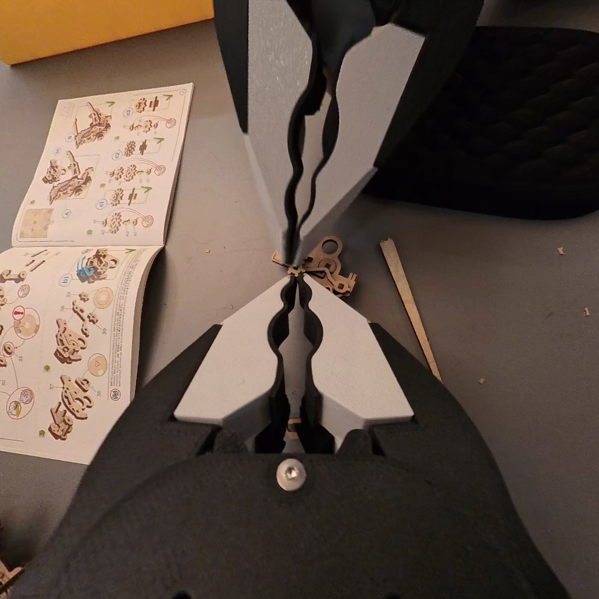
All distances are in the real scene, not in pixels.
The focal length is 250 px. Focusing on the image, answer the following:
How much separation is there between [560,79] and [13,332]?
0.392 meters

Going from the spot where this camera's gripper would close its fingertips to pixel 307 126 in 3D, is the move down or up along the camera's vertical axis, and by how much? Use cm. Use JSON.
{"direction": "up", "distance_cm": 12.0}

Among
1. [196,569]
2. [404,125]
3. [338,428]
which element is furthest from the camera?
[404,125]

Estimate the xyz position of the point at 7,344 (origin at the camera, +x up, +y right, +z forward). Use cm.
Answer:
(-3.2, -20.8, 17.9)

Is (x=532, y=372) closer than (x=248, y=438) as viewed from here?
No

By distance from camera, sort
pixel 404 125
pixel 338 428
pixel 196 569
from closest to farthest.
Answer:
pixel 196 569 → pixel 338 428 → pixel 404 125

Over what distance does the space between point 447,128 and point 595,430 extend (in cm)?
18.3

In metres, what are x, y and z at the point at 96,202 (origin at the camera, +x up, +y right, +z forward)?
(0.079, -0.166, 0.206)

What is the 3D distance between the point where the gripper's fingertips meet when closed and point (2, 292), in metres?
0.220

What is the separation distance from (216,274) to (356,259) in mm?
98

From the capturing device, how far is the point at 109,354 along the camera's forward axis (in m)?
0.166

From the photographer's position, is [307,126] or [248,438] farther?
[307,126]

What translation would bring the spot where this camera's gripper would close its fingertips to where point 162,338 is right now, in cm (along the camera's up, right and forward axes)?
(-4.1, -9.5, 2.2)

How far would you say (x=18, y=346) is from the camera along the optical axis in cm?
17.7

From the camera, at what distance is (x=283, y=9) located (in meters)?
0.088

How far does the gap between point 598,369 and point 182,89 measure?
1.162ft

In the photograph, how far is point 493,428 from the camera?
13.4 centimetres

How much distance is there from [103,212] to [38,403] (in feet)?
0.478

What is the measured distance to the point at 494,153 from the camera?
14.7 centimetres

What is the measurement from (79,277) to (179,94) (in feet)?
0.582

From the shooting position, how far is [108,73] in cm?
24.3

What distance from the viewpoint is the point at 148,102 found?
226 mm

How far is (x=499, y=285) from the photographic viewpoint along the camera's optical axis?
149 mm

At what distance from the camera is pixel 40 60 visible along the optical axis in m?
0.264

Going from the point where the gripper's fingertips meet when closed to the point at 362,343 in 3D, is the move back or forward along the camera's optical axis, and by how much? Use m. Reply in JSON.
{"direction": "back", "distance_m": 0.066}

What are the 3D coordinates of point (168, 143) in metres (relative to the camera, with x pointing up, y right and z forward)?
(0.131, -0.110, 0.211)

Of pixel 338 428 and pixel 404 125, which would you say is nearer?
pixel 338 428
